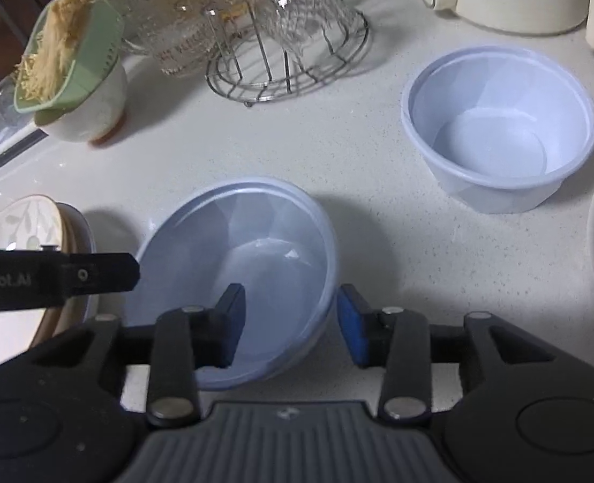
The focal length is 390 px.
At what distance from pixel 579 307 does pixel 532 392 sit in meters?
0.15

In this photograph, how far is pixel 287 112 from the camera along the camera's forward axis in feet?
1.01

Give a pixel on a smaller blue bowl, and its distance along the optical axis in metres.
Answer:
(501, 128), 0.236 metres

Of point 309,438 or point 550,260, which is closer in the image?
point 309,438

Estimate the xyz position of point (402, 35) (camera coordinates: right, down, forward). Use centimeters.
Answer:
(9.8, -18.6, 31.8)

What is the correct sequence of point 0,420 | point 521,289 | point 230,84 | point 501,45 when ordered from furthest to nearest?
point 230,84
point 501,45
point 521,289
point 0,420

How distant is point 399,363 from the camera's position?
0.07 meters

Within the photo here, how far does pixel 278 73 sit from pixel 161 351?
0.32 meters

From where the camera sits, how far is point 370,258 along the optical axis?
0.22 meters

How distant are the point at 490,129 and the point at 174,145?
0.26 m

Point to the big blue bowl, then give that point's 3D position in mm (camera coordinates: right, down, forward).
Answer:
(252, 252), at (-25, 6, 216)

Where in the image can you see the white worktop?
(337, 145)

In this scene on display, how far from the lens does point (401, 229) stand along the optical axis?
227 millimetres

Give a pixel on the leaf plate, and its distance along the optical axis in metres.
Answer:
(10, 225), 0.299 metres

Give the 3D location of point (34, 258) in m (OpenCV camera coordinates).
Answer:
(-0.085, 0.008, 0.109)

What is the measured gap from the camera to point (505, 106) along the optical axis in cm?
23.7

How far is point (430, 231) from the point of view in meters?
0.22

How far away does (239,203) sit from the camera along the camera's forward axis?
0.671 feet

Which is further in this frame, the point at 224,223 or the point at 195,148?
the point at 195,148

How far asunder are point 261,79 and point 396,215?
198 mm

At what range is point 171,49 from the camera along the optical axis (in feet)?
1.20
